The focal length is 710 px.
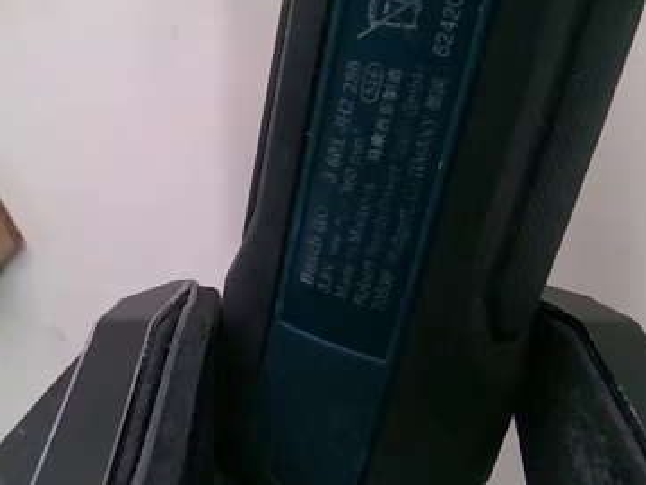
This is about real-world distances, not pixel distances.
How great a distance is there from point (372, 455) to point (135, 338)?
28 millimetres

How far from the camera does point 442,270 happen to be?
69 millimetres

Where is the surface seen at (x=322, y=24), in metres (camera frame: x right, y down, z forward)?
(0.000, -0.021, 0.067)

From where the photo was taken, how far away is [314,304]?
7.2 cm

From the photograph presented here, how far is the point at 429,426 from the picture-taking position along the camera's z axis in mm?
76

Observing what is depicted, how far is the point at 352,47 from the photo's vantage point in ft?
0.215

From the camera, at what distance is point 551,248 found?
7.4 centimetres

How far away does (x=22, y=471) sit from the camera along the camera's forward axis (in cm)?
5.9

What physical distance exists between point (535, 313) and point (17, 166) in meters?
0.163

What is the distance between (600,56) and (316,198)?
0.097ft

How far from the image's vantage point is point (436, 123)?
64mm

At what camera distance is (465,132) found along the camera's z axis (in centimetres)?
6.4

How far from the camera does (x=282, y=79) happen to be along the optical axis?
0.070 metres

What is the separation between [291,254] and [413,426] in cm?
2.3

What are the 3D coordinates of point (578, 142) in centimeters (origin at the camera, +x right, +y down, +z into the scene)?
(2.4, -1.0, 6.9)

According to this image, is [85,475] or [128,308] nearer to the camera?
[85,475]

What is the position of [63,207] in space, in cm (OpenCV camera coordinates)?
(-7.2, -1.0, 19.2)

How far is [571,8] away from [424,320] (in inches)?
1.25
